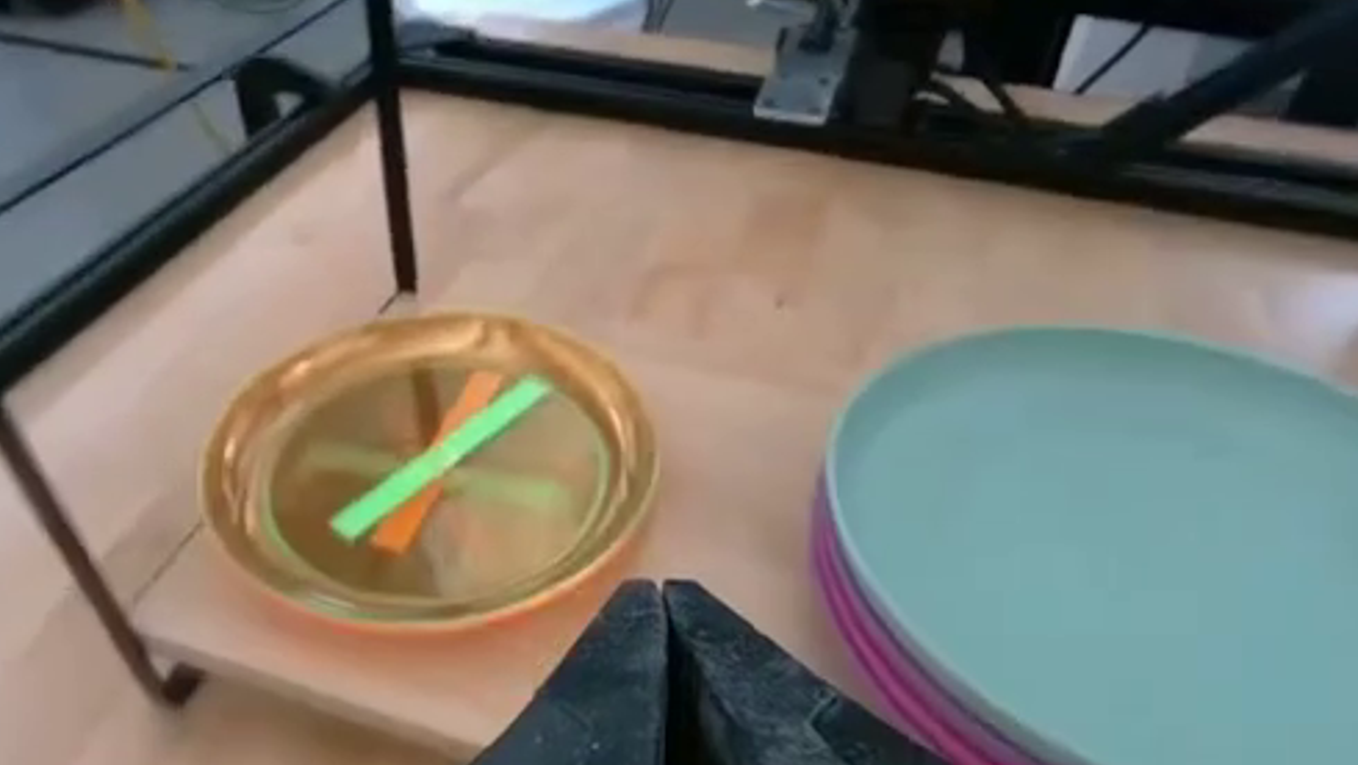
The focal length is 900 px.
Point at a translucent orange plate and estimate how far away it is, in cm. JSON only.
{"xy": [333, 417], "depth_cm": 33.9}
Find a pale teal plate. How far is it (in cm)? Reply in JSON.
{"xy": [1151, 522], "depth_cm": 28.6}
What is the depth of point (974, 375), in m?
0.314
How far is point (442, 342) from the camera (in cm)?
36.5
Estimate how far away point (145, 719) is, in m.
0.304
